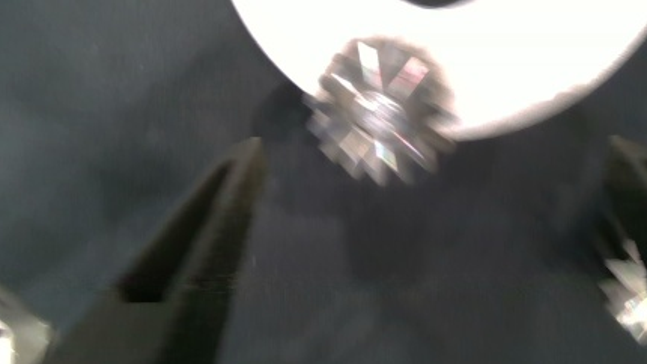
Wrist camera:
Is it pixel (370,217) or pixel (100,313) that's closer to the camera?
Answer: Pixel (100,313)
How far is pixel (509,352) from me, looking through this camera?
Answer: Around 221 millimetres
Depth of pixel (164,14) minus depth of pixel (524,35)?
Answer: Around 27 millimetres
When you look at this photo, can you tell me which of the two, pixel (462,54) or pixel (373,313), is positioned farther away from the camera that took it?
Answer: Pixel (373,313)
Not the pixel distance, the real one: how far is pixel (373,313) from pixel (100,313)?
Answer: Around 159 millimetres
How far is pixel (370,217) away from pixel (509,352)?
Answer: Around 97 millimetres
What's the spatial distance between pixel (524,35) and pixel (462,54)?
Answer: Around 21 millimetres
